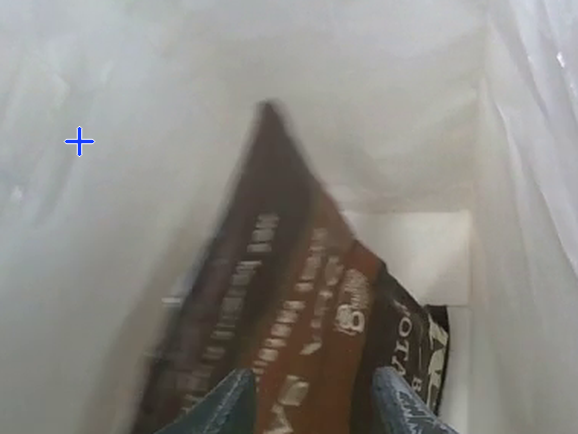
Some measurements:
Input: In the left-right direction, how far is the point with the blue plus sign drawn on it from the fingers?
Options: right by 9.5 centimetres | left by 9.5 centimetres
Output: left by 9.5 centimetres
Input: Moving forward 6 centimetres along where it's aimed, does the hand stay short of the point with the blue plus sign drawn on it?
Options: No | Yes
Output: Yes
